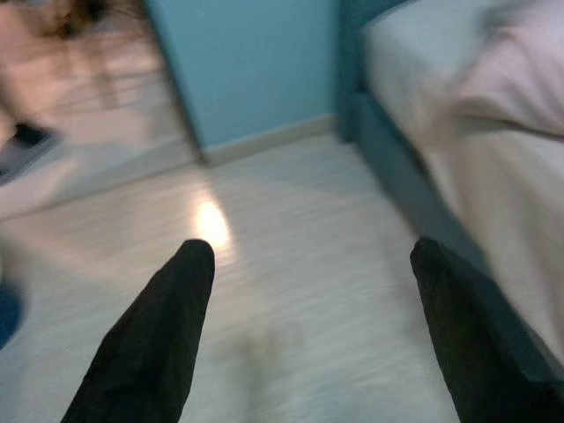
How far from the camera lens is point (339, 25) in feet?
2.818

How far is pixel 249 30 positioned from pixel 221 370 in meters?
0.760

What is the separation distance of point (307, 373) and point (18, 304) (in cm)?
70.3

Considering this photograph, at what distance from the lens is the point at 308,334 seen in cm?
78.4

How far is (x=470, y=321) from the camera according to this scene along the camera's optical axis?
7.4 centimetres

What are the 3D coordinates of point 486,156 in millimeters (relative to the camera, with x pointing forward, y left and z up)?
(549, -307, 83)

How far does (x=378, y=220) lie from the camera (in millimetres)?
926

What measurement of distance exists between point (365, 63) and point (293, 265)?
518 millimetres

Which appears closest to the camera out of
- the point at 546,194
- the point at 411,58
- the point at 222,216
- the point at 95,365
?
the point at 95,365

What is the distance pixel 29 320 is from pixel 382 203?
0.930m

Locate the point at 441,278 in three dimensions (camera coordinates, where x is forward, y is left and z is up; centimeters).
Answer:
(8.8, -3.8, -1.7)

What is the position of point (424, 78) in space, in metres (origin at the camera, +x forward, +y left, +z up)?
(0.640, -0.247, 0.236)

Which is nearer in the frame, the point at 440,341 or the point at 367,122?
the point at 440,341

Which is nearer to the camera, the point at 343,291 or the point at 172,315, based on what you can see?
the point at 172,315

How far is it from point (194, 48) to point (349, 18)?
0.362m

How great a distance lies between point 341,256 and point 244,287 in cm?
24.5

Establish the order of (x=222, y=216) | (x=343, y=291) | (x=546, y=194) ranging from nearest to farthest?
(x=546, y=194) < (x=343, y=291) < (x=222, y=216)

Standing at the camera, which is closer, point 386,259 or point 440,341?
point 440,341

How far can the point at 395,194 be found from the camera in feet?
3.003

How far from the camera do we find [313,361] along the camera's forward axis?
2.464 ft

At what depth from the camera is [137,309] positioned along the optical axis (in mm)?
73

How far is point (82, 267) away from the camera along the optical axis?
92.8 centimetres

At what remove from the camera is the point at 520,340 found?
6.6 centimetres
